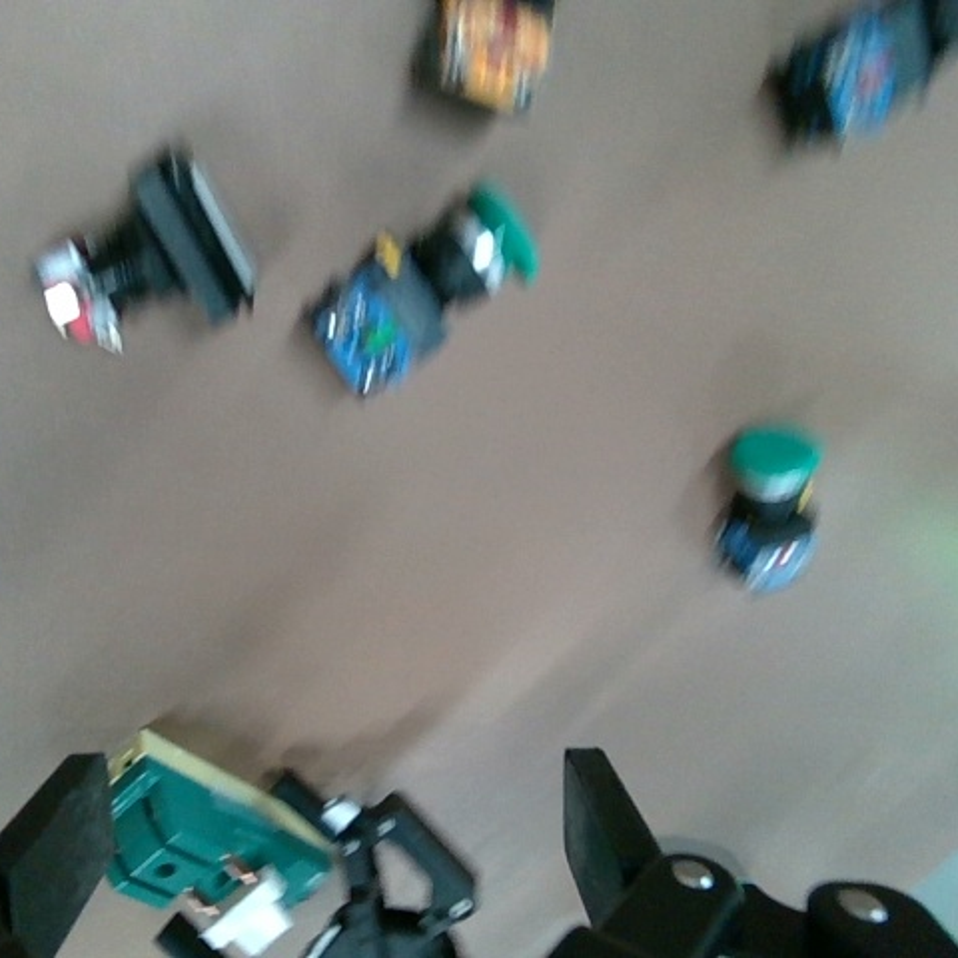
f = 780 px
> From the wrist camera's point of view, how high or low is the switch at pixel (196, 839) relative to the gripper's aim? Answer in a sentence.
I'd say 4.2 in down.
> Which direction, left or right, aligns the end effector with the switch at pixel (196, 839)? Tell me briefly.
Left!
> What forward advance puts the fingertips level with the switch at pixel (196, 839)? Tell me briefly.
5.7 in or so.
